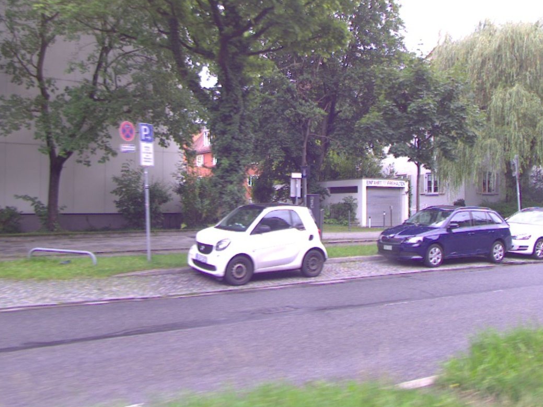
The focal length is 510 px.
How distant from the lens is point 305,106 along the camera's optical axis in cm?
2657

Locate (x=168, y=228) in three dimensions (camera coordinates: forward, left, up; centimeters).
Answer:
(1973, 393, -89)

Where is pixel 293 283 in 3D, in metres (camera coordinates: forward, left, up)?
(10.92, -0.47, -1.63)

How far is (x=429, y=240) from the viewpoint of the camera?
13092 millimetres

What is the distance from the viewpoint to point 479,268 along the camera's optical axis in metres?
11.9

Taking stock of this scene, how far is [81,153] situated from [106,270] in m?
12.0

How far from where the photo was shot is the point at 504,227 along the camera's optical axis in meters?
14.6

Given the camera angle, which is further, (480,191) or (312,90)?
(480,191)

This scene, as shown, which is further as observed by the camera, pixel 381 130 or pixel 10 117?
pixel 10 117

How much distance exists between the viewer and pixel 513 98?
26.3 meters

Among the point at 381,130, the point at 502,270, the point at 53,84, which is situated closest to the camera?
the point at 502,270

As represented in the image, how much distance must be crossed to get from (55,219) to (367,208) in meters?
17.1

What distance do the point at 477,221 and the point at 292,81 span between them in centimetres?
1518

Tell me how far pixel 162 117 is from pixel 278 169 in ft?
45.7

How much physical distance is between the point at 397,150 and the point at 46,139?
12.8 meters

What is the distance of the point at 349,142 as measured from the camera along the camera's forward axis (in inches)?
1091

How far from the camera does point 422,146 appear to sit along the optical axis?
645 inches

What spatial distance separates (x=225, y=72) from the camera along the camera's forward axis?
1255 centimetres

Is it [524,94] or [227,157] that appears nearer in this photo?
[227,157]

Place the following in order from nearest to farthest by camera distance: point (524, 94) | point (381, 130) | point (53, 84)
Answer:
point (381, 130)
point (53, 84)
point (524, 94)

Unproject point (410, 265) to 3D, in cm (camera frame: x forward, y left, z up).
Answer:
(1242, -335, -143)

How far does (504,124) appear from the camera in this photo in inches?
1071

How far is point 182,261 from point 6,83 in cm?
1305
